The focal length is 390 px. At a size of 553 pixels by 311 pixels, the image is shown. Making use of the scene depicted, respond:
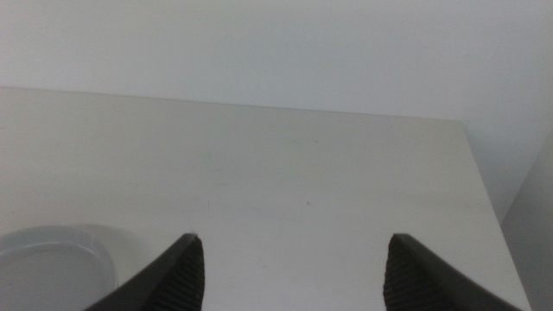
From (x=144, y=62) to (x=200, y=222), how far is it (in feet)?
1.033

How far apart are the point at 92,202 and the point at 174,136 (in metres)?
0.157

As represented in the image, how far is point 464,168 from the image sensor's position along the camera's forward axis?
528 mm

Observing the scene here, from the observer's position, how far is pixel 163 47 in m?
0.611

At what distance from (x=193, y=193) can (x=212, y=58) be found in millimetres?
232

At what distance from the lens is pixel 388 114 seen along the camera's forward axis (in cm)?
62.8

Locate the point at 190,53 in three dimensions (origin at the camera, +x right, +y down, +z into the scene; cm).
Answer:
(-12.5, -16.2, 61.1)

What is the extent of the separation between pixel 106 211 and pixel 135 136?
0.505 feet

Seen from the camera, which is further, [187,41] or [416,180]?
[187,41]

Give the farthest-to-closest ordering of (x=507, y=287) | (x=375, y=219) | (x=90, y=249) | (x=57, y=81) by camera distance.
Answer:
1. (x=57, y=81)
2. (x=375, y=219)
3. (x=90, y=249)
4. (x=507, y=287)

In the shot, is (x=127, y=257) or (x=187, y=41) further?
(x=187, y=41)

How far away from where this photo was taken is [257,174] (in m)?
0.518

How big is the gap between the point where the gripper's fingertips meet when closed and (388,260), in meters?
0.028

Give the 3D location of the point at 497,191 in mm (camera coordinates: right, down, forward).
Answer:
(399, 60, 692)

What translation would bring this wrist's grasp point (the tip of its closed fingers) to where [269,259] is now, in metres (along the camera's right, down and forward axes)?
(-0.009, 0.076, 0.294)

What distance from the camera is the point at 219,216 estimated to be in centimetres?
46.1

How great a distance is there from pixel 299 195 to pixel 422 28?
0.944ft

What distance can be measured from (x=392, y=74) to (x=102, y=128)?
44.9 centimetres

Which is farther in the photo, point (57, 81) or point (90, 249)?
point (57, 81)

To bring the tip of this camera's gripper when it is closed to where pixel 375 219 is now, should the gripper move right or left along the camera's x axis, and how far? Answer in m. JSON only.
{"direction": "right", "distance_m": 0.115}

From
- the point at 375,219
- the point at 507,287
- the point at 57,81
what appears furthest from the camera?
the point at 57,81

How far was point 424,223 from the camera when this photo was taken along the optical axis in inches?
17.77

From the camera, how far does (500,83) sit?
1.874ft

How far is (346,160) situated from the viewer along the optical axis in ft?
1.779

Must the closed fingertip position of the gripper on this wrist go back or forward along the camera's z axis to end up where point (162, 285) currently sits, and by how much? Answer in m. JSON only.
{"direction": "back", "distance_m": 0.035}

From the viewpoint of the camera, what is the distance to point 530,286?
2.053 ft

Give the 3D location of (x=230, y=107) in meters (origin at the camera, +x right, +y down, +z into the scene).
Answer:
(-0.067, -0.083, 0.648)
